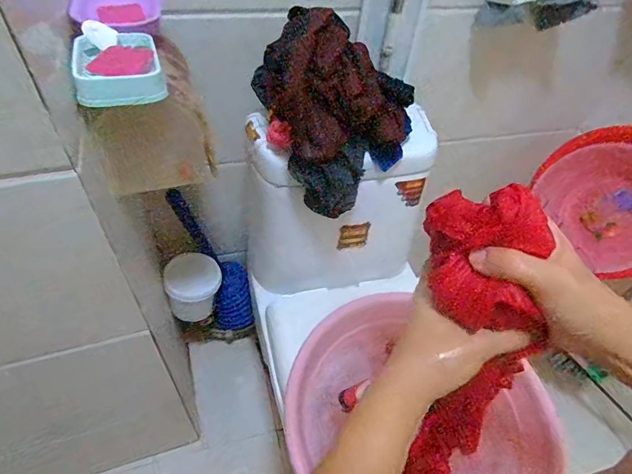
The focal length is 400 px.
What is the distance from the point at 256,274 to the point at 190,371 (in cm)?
44.8

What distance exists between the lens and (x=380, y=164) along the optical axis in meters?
0.680

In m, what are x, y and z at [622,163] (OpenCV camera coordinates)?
(0.681, -0.164, 0.898)

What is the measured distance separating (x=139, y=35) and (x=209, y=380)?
91.6 cm

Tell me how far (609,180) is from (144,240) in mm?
1055

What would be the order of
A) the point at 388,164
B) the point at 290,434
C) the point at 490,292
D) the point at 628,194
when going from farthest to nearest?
the point at 628,194 → the point at 388,164 → the point at 290,434 → the point at 490,292

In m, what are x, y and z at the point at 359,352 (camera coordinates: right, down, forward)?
(0.071, 0.192, 0.667)

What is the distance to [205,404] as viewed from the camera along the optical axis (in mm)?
1112

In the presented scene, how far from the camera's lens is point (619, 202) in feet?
3.067

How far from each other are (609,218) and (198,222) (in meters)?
0.978

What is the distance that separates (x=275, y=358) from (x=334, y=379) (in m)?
0.193

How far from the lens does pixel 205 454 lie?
1076 mm

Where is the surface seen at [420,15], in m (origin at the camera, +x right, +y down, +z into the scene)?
(0.186, -0.394, 0.717)

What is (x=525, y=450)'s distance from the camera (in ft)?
1.899

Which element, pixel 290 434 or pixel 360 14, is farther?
pixel 360 14

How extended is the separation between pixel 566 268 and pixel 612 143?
0.774m

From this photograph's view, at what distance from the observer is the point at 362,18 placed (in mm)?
730

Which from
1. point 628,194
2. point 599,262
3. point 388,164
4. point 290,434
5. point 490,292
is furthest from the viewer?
point 599,262

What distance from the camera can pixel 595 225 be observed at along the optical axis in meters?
0.990

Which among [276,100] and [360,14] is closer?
[276,100]

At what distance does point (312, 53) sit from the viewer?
0.589 meters

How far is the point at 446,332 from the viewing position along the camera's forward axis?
369 millimetres

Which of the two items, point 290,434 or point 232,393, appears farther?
point 232,393
